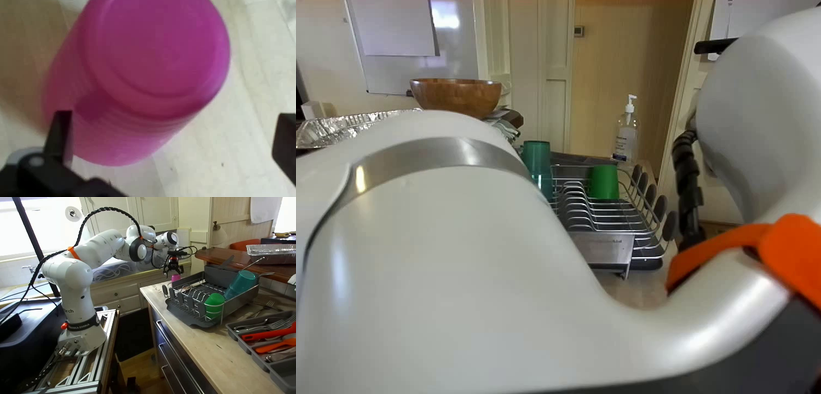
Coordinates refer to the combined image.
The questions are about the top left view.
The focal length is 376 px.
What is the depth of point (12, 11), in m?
0.22
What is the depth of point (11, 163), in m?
0.12
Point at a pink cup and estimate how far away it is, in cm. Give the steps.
Position in the image: (155, 41)
Endpoints: (81, 12), (186, 124)
Apparent span = sqrt((186 - 81)^2 + (124 - 12)^2) = 154 px
Physical span ≈ 5.8 cm
Distance = focal length * physical span / apparent span = 376 * 5.8 / 154 = 14.2 cm
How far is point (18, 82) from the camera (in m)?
0.20
